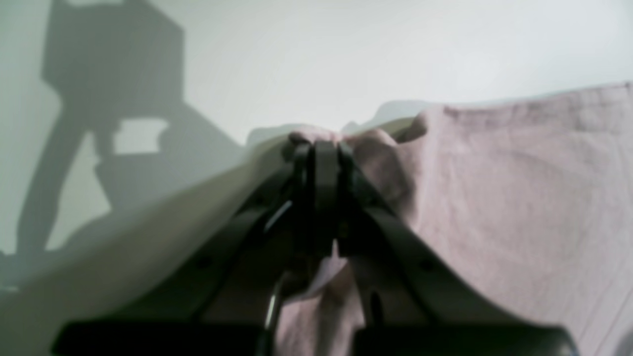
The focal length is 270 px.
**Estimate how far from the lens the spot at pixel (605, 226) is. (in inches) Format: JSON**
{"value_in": 7.1}

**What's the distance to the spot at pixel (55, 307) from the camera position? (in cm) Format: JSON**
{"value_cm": 10.9}

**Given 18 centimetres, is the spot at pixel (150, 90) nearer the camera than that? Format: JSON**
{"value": true}

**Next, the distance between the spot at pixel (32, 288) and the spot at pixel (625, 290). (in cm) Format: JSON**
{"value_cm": 35.2}

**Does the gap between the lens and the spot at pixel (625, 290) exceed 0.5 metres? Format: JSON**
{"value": false}

